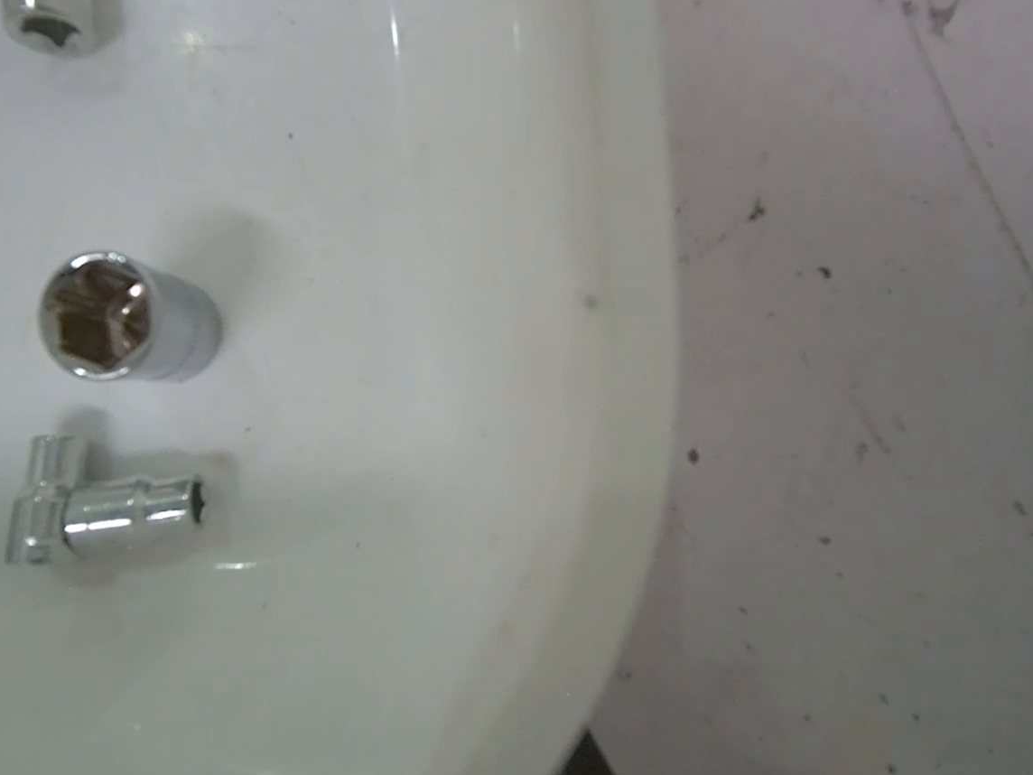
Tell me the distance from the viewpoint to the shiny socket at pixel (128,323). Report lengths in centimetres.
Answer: I'd estimate 8.5 centimetres.
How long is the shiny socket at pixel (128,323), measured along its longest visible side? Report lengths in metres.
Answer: About 0.026 metres, I think.
